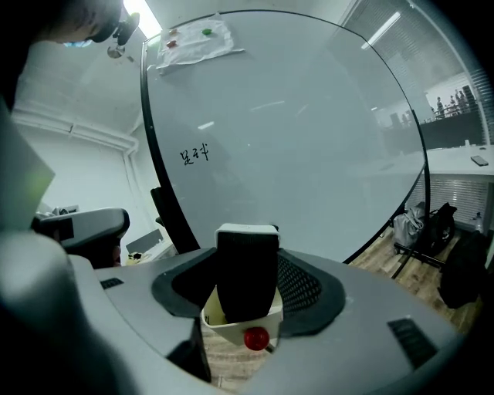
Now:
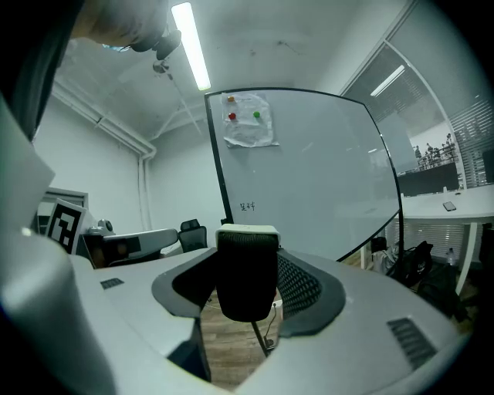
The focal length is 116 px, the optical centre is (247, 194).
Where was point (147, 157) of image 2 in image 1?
[131, 152]
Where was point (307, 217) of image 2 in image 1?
[326, 162]
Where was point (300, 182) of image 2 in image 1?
[299, 98]
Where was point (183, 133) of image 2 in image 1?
hidden
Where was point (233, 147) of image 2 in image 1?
[168, 72]
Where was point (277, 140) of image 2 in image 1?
[243, 47]
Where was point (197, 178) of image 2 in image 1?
hidden
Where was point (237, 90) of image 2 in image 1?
[184, 23]
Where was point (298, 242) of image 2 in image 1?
[314, 215]
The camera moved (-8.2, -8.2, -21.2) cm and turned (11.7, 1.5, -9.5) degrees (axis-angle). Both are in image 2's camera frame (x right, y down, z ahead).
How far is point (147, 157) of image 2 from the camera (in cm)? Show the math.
Match in image 1: (131, 152)
Lens distortion: too large to triangulate
Depth: about 214.5 cm
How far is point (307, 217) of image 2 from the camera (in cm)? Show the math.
Match in image 1: (326, 162)
Lens distortion: too large to triangulate
Depth: about 41.2 cm
